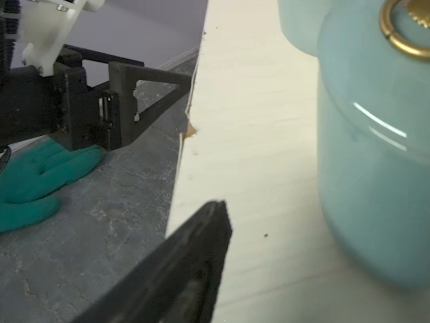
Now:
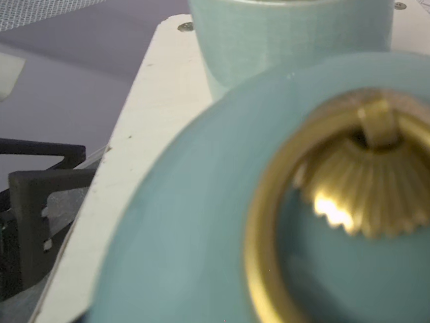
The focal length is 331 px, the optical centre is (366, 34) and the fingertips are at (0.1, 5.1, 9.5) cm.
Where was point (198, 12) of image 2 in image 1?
out of view
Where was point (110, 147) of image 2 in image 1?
[205, 32]
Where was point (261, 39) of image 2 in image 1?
out of view
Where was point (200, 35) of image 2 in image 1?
out of view
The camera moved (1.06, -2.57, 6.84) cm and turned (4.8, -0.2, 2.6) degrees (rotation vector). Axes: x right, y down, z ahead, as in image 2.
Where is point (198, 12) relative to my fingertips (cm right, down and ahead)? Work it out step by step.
Same point in image 1: out of view, so can't triangulate
Depth by eye ≈ 10.9 cm
Right of the camera = (x − centre x) × depth ÷ focal length = (198 − 366) × 10.9 ÷ 331 = -5.5 cm
Down from the camera = (y − centre y) × depth ÷ focal length = (12 − 34) × 10.9 ÷ 331 = -0.7 cm
From the fingertips = (right, down, depth) − fingertips = (-5.5, -0.7, 10.9) − (0.1, 5.1, 9.5) = (-5.6, -5.8, 1.4) cm
Between the fingers? no
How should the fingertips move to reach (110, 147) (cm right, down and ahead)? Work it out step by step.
Same point in image 1: (205, 32)
Lens distortion: small
With the camera's turn undone = (205, 32) rotated by (-4.8, 0.2, -2.6) degrees = (207, 67)
Disparity in x = 207 − 110 = 97 px
Pixels from centre = 207 − 366 = -159 px
Depth = (focal length × move right − pixels from centre × move ahead) ÷ disparity = (331 × 1.06 − (-159) × 6.84) ÷ 97 = (350.86 − (-1087.56)) ÷ 97 = 1438.42 ÷ 97 = 14.8 cm
Right of the camera ≈ -11.5 cm
Down from the camera ≈ 4.7 cm
From the fingertips = (right, down, depth) − fingertips = (-11.5, 4.7, 14.8) − (0.1, 5.1, 9.5) = (-11.6, -0.4, 5.3) cm
Between the fingers? no
